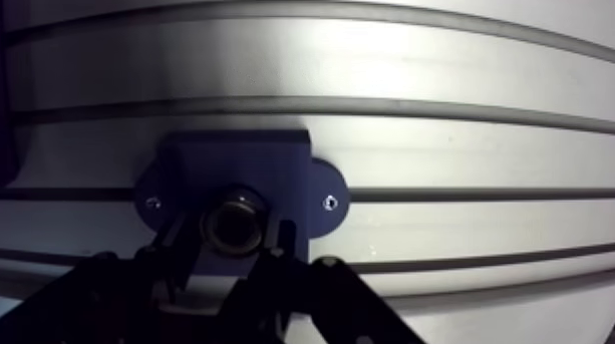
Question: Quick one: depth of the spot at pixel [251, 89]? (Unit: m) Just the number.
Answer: 0.189

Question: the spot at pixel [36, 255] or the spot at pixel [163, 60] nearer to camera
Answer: spot at pixel [163, 60]

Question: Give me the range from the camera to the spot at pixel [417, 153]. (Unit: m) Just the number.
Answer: 0.207

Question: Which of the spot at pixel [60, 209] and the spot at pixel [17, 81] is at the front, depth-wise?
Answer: spot at pixel [17, 81]

